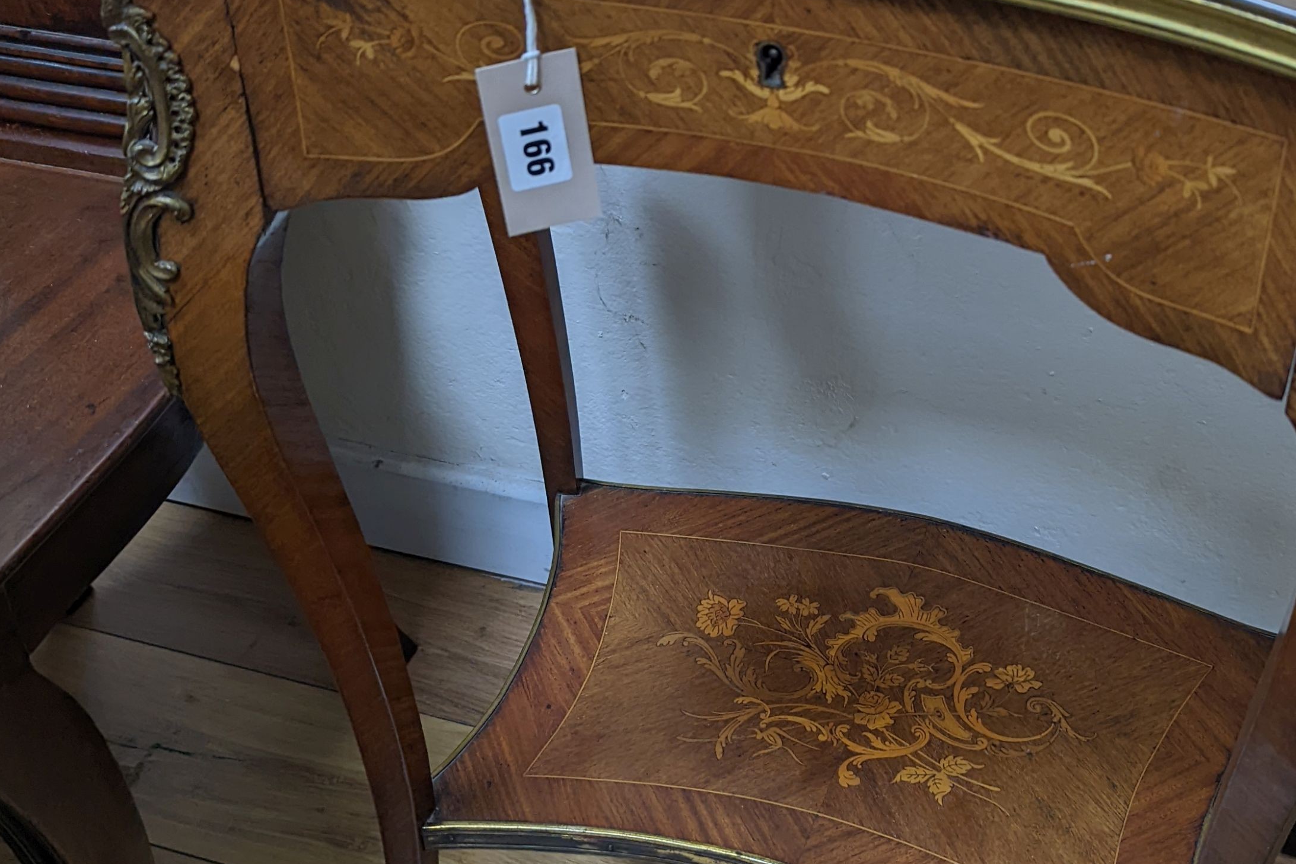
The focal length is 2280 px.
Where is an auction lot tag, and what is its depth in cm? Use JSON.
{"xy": [540, 142], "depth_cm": 94.3}
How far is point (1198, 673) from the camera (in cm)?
130.4
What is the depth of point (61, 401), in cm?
113.3
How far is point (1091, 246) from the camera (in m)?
0.90
